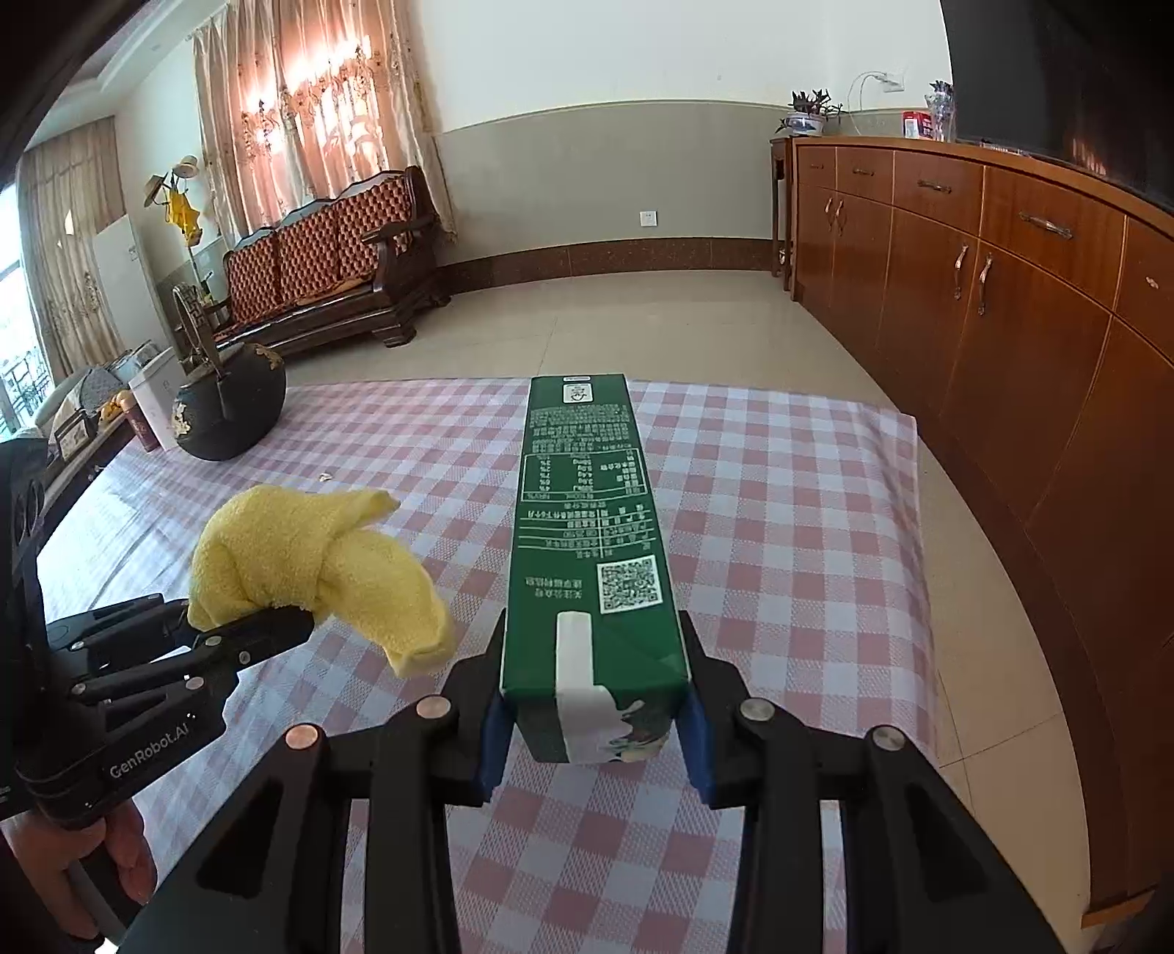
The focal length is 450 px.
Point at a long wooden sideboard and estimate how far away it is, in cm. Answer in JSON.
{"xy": [915, 236], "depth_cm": 75.1}
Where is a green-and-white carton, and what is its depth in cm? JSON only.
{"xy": [593, 660], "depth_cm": 8.7}
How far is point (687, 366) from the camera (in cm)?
132.0
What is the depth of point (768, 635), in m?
0.16
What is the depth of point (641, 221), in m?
2.01
